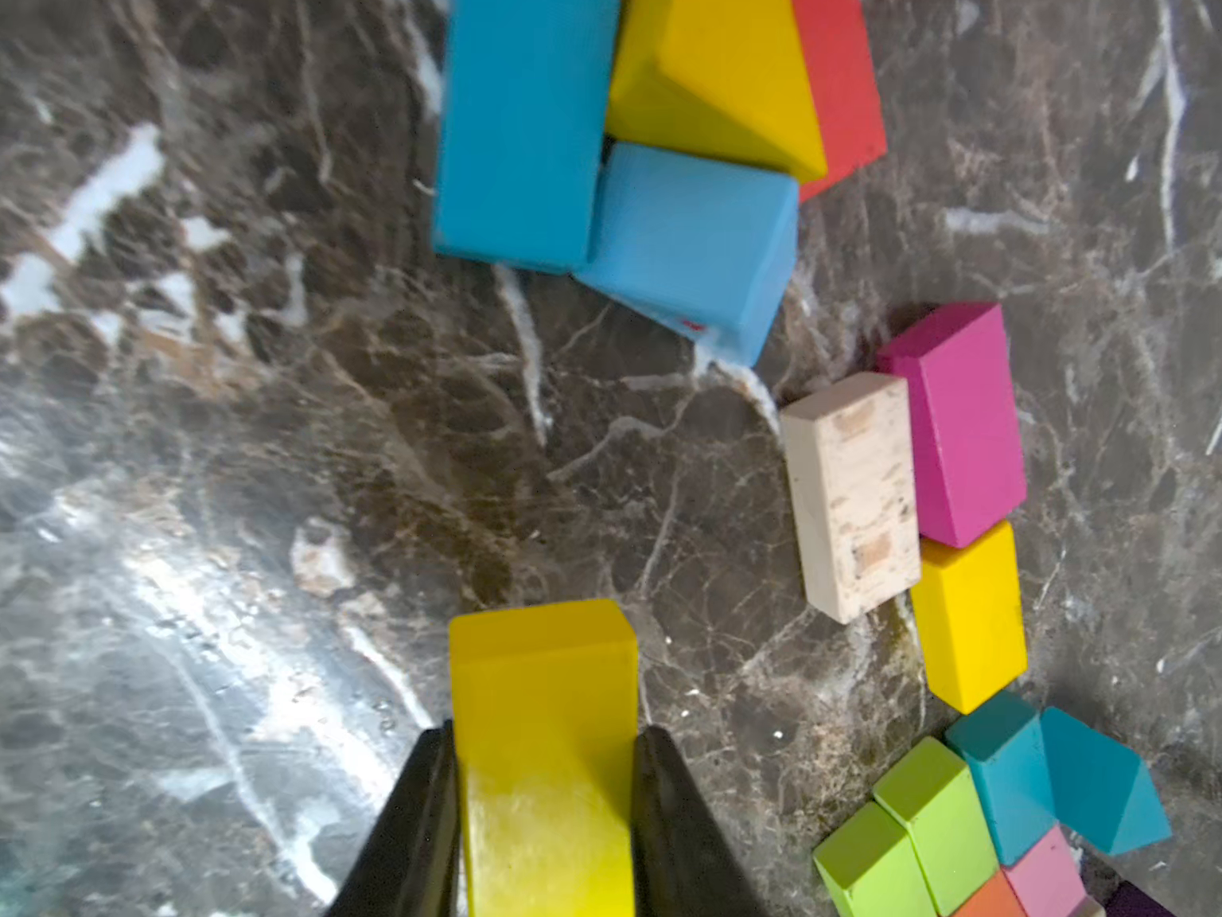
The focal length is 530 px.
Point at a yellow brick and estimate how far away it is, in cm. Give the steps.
Position in the image: (709, 78)
Endpoints: (617, 54), (809, 82)
Size in the image = √((809 − 617)² + (82 − 54)²) = 194 px
True size ≈ 3.5 cm
Distance = focal length × true size / size in the image = 530 × 3.5 / 194 = 9.6 cm
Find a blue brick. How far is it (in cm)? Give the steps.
Position in the image: (534, 31)
Endpoints: (445, 106), (603, 126)
Size in the image = √((603 − 445)² + (126 − 106)²) = 159 px
True size ≈ 2.9 cm
Distance = focal length × true size / size in the image = 530 × 2.9 / 159 = 9.7 cm
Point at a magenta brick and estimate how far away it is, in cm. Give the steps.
Position in the image: (947, 353)
Endpoints: (934, 311), (979, 536)
Size in the image = √((979 − 934)² + (536 − 311)²) = 229 px
True size ≈ 6.4 cm
Distance = focal length × true size / size in the image = 530 × 6.4 / 229 = 14.8 cm
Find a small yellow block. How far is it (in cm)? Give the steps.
Position in the image: (969, 618)
Endpoints: (918, 629), (1020, 610)
Size in the image = √((1020 − 918)² + (629 − 610)²) = 104 px
True size ≈ 3.2 cm
Distance = focal length × true size / size in the image = 530 × 3.2 / 104 = 16.3 cm
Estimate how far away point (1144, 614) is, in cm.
22.4
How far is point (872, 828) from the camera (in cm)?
18.7
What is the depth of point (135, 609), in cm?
10.8
